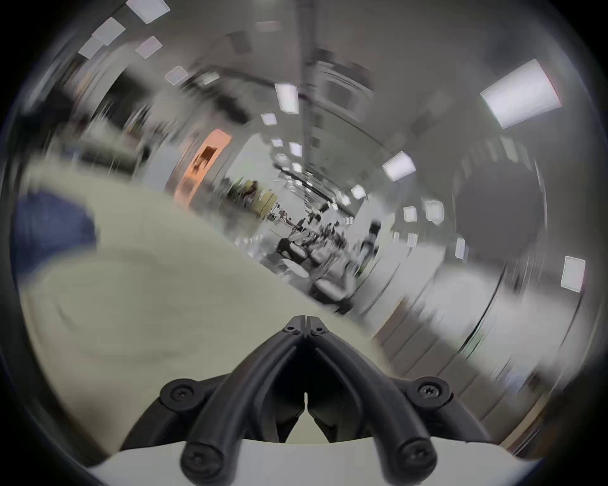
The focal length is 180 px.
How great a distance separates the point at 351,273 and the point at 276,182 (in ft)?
22.217

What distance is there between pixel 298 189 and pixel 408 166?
5569mm

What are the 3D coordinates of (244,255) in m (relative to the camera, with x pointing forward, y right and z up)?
(1.081, -0.370, -0.077)

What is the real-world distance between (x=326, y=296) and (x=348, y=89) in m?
3.488

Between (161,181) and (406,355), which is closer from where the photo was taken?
(406,355)

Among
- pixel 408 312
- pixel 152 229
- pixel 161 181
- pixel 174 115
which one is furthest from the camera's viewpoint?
pixel 174 115

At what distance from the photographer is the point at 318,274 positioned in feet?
16.593

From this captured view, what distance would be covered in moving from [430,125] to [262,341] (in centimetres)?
603.1

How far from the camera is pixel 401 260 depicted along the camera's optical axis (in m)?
3.427

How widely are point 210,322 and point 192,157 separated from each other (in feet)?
28.578

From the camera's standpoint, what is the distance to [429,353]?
2.030 ft

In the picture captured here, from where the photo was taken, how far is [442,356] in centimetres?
54.2

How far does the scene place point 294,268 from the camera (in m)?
1.756

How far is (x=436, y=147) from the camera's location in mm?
4135

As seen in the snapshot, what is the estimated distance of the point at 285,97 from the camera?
3638 mm

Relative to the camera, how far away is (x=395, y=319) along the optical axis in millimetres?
1046

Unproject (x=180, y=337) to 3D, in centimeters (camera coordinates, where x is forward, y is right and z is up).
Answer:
(28.8, -26.1, -19.9)

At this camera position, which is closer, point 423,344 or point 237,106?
point 423,344

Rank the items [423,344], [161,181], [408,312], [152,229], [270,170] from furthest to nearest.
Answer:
[270,170] > [161,181] > [408,312] > [423,344] > [152,229]

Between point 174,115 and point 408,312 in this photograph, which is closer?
point 408,312

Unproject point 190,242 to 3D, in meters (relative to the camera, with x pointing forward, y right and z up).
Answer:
(0.718, -0.514, 0.004)

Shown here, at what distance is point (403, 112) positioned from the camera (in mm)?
3801

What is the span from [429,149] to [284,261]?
6.016 m
